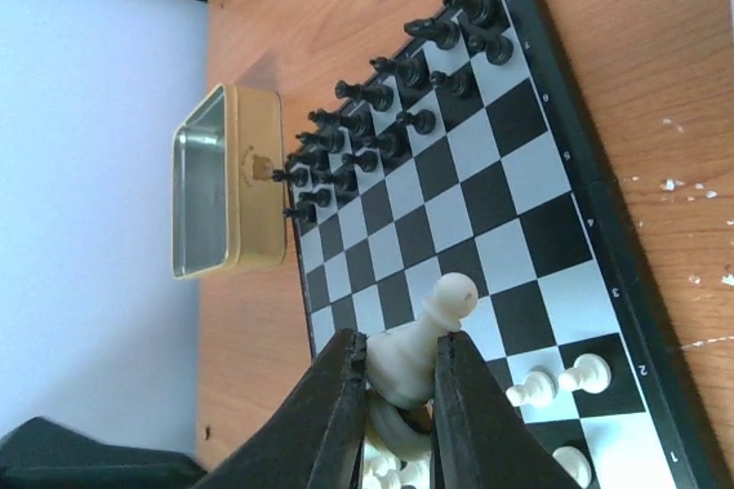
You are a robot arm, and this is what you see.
Before the grasp: does the cream-white pawn at [588, 376] fit within a 3 centimetres grip aperture?
Answer:
yes
What's the depth to the board? Give it in centimeters. Reply in plain English.
Answer:
Roughly 26.3 centimetres.
How far back from the lens is the cream-white pawn at [588, 376]? Give it in centimeters. Reply in plain English.
Answer:
Looks like 21.0 centimetres.
